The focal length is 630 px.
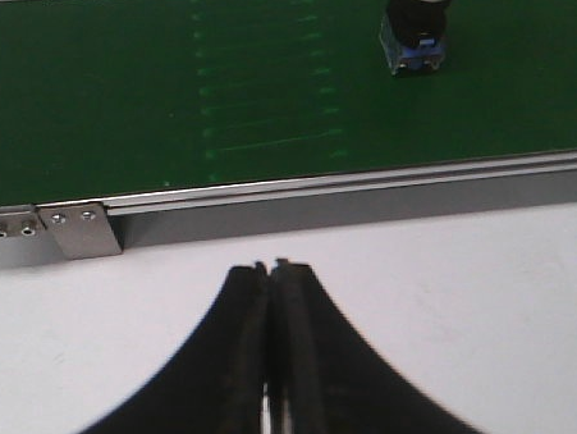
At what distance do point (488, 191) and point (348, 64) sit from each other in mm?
133

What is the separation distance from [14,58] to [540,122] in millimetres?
317

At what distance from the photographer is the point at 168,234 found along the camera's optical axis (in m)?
0.405

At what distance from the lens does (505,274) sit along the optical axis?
40.4cm

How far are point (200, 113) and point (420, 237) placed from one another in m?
0.164

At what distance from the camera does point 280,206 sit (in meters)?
0.419

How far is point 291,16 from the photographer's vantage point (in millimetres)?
398

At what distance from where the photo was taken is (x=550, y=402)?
1.219ft

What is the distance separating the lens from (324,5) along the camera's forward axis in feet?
1.322

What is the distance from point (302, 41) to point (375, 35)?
4.7 centimetres

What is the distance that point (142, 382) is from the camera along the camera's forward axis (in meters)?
0.369

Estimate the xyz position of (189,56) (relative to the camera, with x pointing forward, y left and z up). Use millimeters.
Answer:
(381, 61, 99)

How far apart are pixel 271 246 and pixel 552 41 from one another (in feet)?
0.721

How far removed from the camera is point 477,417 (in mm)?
367

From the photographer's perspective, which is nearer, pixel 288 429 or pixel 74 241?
pixel 288 429

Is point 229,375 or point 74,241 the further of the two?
point 74,241

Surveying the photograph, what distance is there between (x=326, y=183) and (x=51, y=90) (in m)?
0.172

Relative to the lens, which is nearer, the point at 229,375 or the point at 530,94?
the point at 229,375

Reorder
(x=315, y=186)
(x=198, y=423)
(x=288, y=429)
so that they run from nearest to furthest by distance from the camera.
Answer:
(x=198, y=423)
(x=288, y=429)
(x=315, y=186)

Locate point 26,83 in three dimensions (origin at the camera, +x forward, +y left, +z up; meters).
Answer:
(0.366, 0.157, 0.079)

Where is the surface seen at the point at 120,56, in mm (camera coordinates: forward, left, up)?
(378, 104, 99)

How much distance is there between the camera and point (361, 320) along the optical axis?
388 millimetres

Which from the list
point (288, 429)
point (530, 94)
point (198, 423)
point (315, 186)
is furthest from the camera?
point (530, 94)
